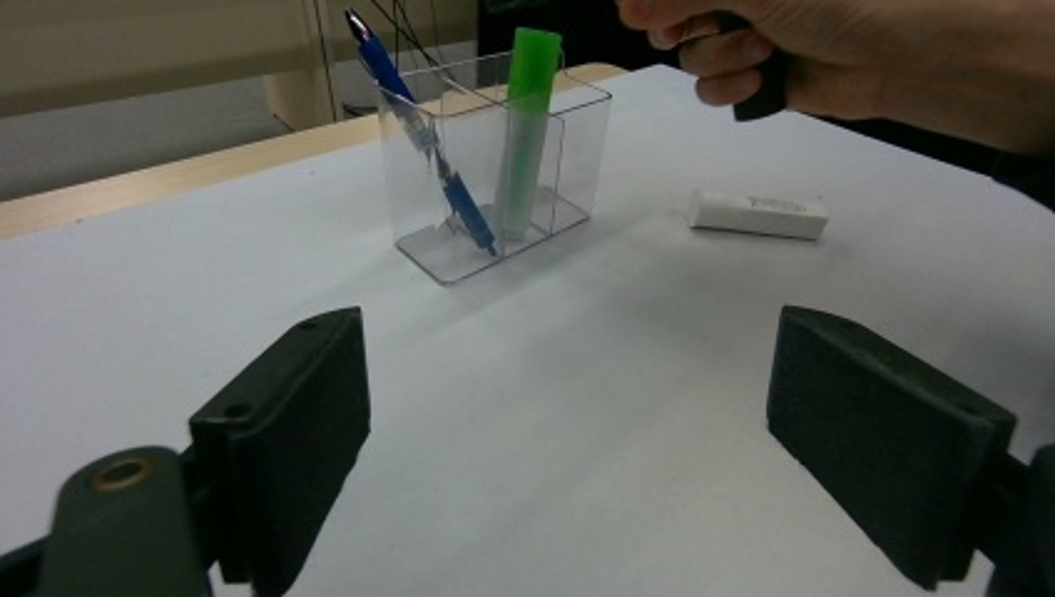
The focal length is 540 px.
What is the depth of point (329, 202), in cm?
37.8
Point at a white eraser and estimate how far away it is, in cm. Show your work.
Location: (760, 212)
Edge pixels: (690, 208), (826, 223)
Size in pixels = √((826 − 690)² + (223 − 208)²) = 137 px
Physical size ≈ 9.1 cm
Depth = focal length × physical size ÷ size in pixels = 540 × 9.1 ÷ 137 = 35.9 cm
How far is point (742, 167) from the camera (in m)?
0.452
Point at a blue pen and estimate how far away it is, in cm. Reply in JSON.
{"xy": [424, 138], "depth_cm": 26.2}
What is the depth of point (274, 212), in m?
0.363
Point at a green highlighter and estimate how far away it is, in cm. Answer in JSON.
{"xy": [528, 125], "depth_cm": 28.4}
